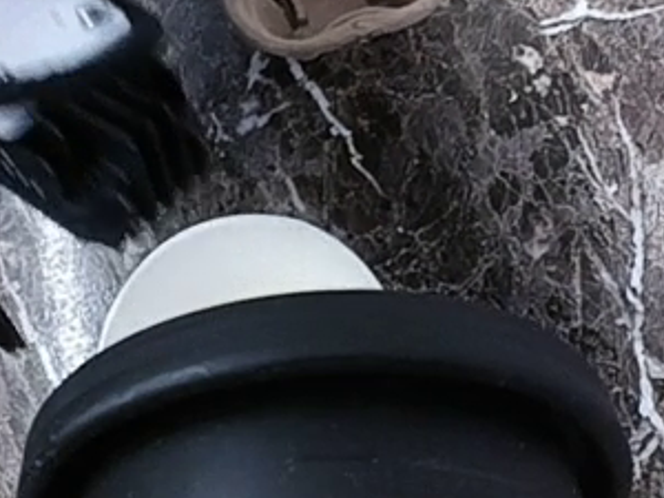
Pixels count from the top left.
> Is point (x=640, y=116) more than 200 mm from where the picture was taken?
yes
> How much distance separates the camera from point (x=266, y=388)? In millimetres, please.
78 mm
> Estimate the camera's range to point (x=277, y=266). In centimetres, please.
21.6 cm
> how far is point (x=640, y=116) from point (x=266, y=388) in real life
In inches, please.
12.2 in
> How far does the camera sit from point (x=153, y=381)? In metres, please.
0.076 m
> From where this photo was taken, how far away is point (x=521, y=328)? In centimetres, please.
8.4 cm
